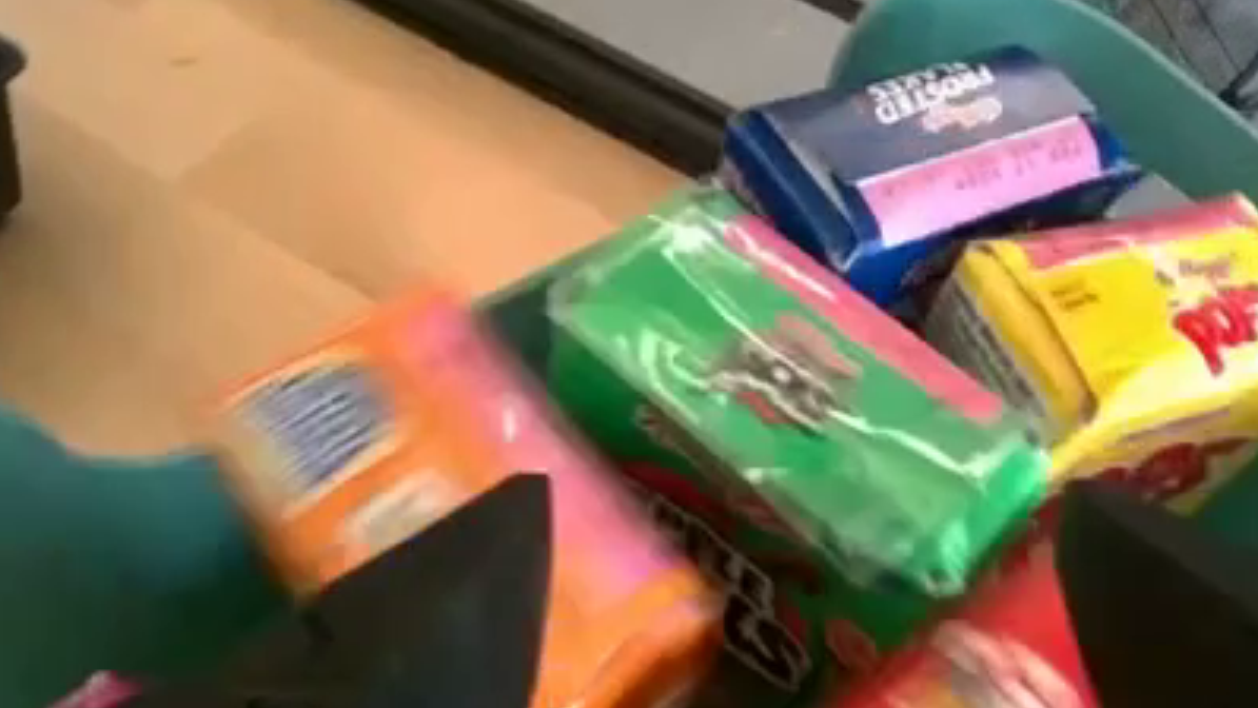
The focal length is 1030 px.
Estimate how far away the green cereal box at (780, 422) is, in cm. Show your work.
True size ≈ 7.8 cm
Opposite edges: (620, 235), (937, 605)
Size in the image = √((937 - 620)² + (605 - 235)²) = 487 px
Distance = focal length · true size / size in the image = 1030 · 7.8 / 487 = 16.5 cm
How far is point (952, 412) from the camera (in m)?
0.16
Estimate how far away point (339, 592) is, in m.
0.08
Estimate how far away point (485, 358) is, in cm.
16.4
